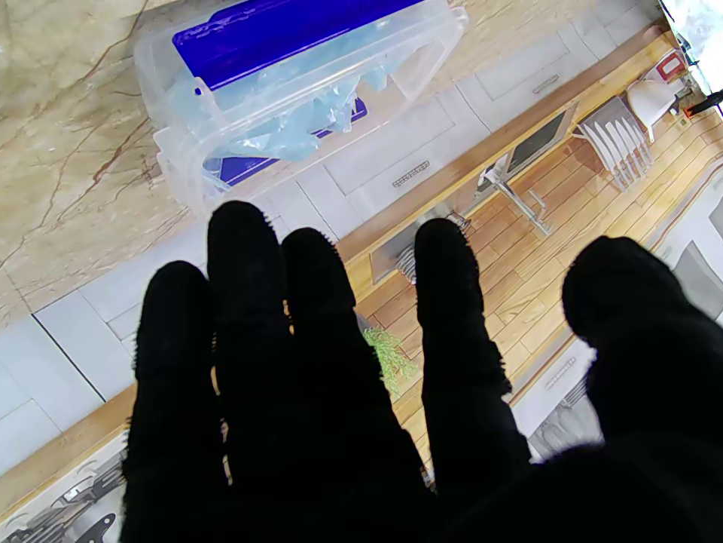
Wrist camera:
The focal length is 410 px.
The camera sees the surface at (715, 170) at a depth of 847 millimeters.
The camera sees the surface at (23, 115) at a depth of 205 millimeters.
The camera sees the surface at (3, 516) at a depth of 430 millimeters.
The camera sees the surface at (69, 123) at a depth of 230 millimeters.
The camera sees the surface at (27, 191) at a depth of 262 millimeters.
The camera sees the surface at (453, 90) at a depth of 730 millimeters.
